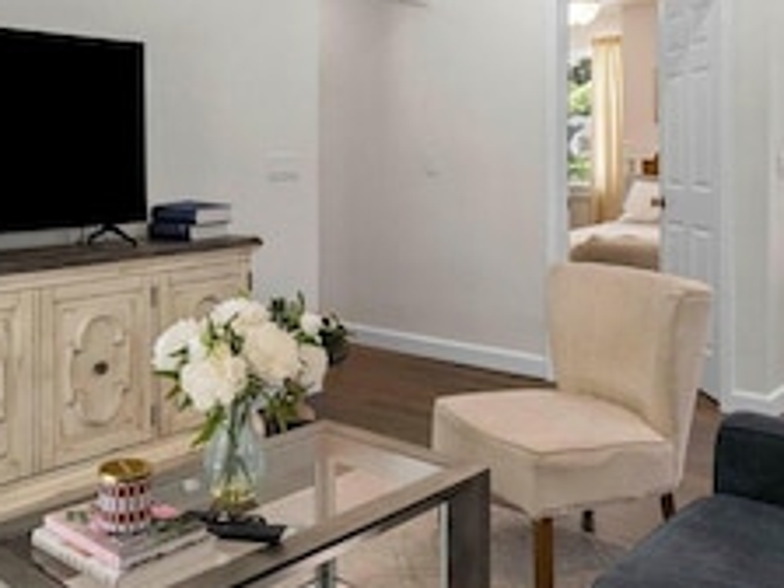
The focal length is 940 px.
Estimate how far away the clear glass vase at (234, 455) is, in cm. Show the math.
Endpoints: (232, 412), (236, 515)
Physical size ≈ 21.3 cm
Apparent size = √((236 − 232)² + (515 − 412)²) = 103 px
Distance = focal length × physical size ÷ apparent size = 940 × 21.3 ÷ 103 = 194.4 cm
